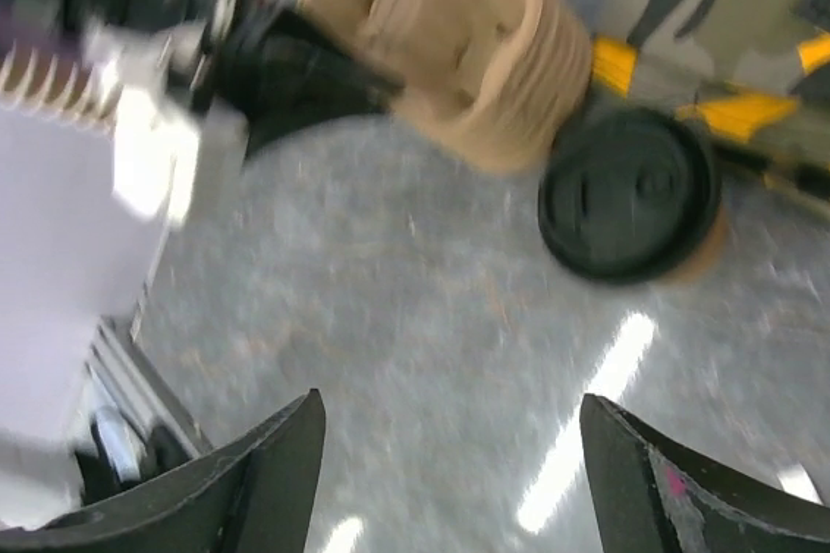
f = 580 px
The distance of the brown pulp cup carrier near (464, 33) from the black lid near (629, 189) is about 0.18 metres.
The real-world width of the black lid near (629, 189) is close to 0.08 metres.
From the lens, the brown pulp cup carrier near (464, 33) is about 0.36 metres away.
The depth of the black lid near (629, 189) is 0.26 metres.
